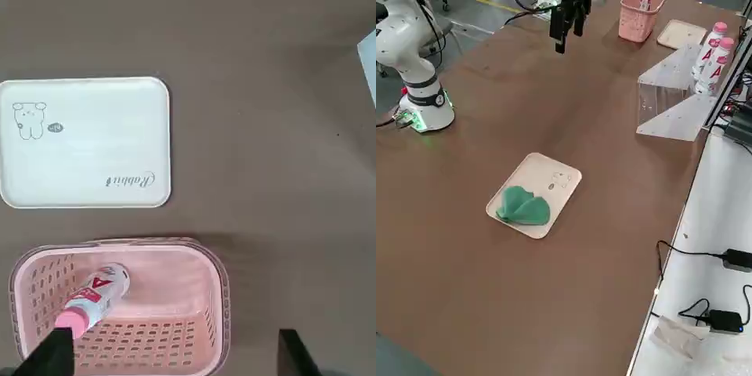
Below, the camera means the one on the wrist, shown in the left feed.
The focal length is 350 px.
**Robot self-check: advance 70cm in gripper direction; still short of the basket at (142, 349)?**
No

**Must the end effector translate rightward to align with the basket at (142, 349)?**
No

